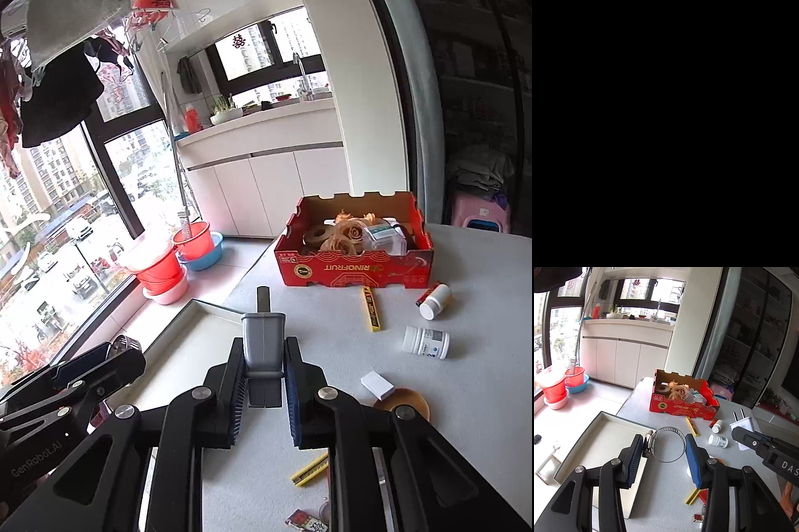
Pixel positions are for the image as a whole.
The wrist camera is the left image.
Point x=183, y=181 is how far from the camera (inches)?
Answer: 64.6 in
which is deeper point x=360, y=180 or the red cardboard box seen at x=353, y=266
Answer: point x=360, y=180
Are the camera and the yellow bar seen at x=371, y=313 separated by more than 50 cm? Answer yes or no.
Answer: no
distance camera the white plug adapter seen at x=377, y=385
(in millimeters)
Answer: 268 mm
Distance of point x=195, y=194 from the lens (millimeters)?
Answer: 1727 mm
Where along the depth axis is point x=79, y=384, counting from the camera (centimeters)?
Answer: 9.1 cm
